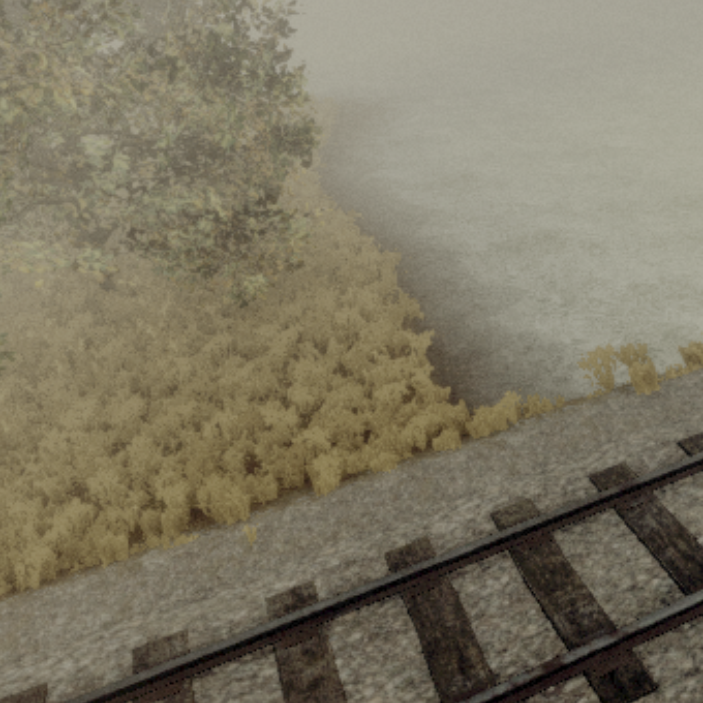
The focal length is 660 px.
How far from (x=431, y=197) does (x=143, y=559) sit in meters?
13.2

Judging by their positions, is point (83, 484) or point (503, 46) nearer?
point (83, 484)

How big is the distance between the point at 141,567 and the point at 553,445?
5.59 metres

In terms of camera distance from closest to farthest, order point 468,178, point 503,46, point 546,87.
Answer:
point 468,178, point 546,87, point 503,46

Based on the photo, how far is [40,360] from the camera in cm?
1400

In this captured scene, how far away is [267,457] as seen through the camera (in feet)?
35.5

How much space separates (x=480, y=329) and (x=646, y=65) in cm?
2471

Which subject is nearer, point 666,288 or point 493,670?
point 493,670

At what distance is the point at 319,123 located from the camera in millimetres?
26078

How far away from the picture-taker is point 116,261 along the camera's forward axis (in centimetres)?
1654

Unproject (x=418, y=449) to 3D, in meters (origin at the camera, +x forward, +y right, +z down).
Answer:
(10.49, 1.09, 1.43)

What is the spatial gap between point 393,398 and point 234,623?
4.41 meters

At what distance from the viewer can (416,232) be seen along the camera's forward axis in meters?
17.2

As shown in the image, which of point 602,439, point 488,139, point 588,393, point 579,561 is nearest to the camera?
point 579,561

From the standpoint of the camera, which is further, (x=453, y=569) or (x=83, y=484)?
(x=83, y=484)

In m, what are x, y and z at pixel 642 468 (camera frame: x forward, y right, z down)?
(8.69, 3.85, 1.50)

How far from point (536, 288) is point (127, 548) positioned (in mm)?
9240

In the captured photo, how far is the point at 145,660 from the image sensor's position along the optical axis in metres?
7.83

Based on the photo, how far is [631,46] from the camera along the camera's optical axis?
110 feet

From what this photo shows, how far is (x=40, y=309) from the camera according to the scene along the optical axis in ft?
52.1

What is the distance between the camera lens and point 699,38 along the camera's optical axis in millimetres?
33569
